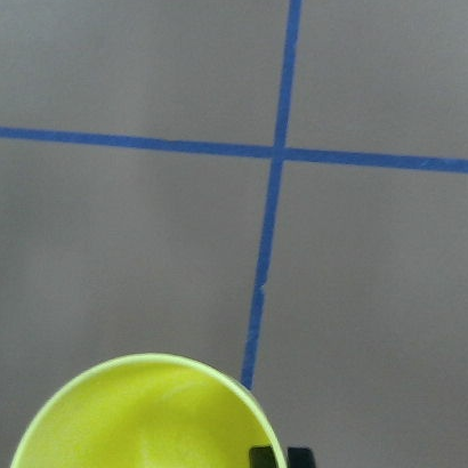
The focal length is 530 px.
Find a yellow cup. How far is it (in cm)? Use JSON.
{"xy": [140, 410], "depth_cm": 21.4}
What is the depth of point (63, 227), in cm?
46.0
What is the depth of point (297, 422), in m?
0.386
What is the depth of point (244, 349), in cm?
40.3
